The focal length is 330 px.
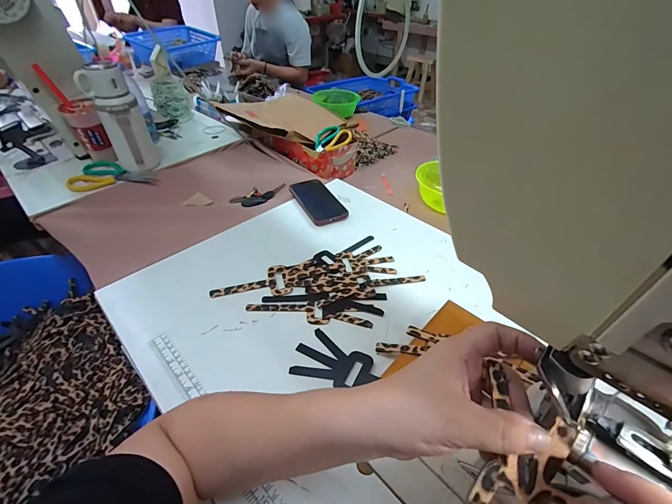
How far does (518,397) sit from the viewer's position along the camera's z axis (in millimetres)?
214

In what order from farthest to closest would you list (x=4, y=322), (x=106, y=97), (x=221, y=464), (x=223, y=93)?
(x=223, y=93)
(x=4, y=322)
(x=106, y=97)
(x=221, y=464)

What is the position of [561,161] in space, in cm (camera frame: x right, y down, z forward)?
(7.5, -3.0, 10.9)

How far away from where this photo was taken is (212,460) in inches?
9.63

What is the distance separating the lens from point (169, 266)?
53.2 centimetres

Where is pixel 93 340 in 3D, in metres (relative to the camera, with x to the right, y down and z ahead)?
(-0.534, 0.195, 0.717)

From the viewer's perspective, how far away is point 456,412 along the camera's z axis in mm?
186

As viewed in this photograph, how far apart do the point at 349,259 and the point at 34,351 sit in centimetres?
71.6

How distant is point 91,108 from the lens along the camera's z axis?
71.9cm

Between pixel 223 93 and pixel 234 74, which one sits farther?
pixel 234 74

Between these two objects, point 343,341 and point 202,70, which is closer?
point 343,341

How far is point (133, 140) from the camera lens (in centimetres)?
70.0

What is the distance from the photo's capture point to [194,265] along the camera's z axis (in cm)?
54.9

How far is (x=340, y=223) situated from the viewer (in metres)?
0.643

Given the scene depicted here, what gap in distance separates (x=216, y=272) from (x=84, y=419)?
417mm

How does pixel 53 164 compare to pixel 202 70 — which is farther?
pixel 202 70

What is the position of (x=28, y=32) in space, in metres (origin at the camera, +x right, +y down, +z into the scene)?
(-0.590, -0.421, 0.624)

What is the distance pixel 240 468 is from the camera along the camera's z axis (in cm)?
24.5

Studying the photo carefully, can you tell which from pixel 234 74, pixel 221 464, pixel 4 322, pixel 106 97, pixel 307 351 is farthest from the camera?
pixel 234 74

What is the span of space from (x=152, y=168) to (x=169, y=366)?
1.786 ft

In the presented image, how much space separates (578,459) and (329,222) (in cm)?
51.2

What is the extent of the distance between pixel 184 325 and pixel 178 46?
199.7 cm

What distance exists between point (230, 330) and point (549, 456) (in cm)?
38.0
